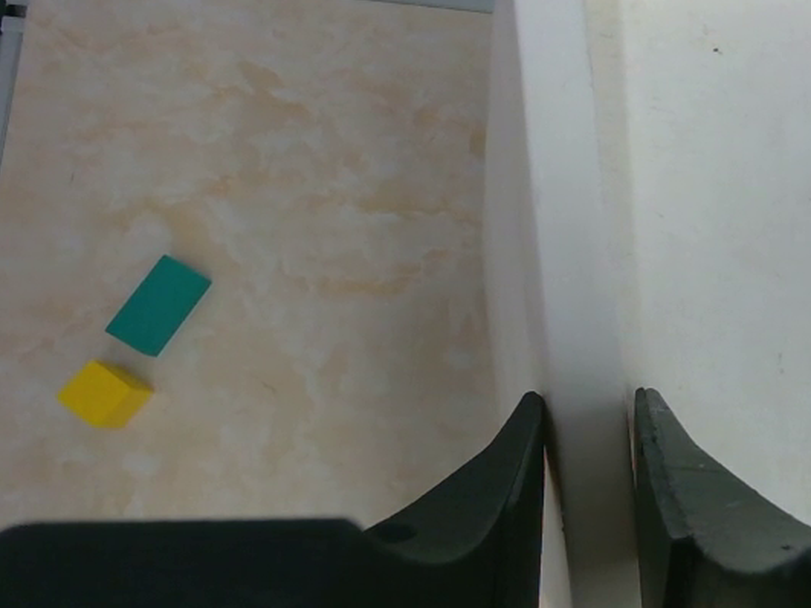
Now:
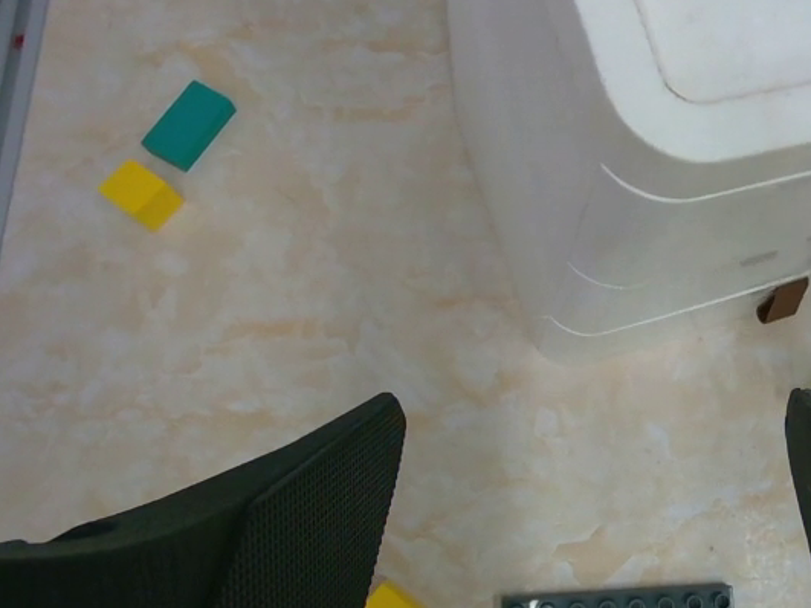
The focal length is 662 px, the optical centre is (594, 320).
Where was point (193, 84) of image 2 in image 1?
[163, 260]
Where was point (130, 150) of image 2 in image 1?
[94, 330]
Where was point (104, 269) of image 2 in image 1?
[65, 471]
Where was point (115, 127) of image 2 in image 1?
[77, 302]
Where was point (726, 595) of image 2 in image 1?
out of view
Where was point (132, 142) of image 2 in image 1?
[96, 320]
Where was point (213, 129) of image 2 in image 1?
[184, 308]
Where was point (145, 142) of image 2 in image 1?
[110, 328]
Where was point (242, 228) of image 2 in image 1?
[216, 422]
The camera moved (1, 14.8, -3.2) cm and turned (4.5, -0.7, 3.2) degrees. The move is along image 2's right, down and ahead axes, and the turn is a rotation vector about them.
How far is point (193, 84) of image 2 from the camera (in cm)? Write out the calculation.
Match in image 1: (163, 260)
Lens distortion: small
Corrected for the turn = (163, 260) rotated by (-4.5, 0.7, -3.2) degrees = (174, 336)
Disparity in y = 336 - 84 = 252 px
Pixels from centre = 336 - 320 = 16 px
Depth = (focal length * move down - pixels from centre * move ahead) / disparity = (662 * 14.8 - 16 * (-3.2)) / 252 = (9797.6 - (-51.2)) / 252 = 9848.8 / 252 = 39.1 cm
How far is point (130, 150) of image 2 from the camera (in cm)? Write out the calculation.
Match in image 1: (94, 330)
Lens distortion: small
Corrected for the turn = (94, 330) rotated by (-4.5, 0.7, -3.2) degrees = (106, 409)
Disparity in y = 409 - 150 = 259 px
Pixels from centre = 409 - 320 = 89 px
Depth = (focal length * move down - pixels from centre * move ahead) / disparity = (662 * 14.8 - 89 * (-3.2)) / 259 = (9797.6 - (-284.8)) / 259 = 10082.4 / 259 = 38.9 cm
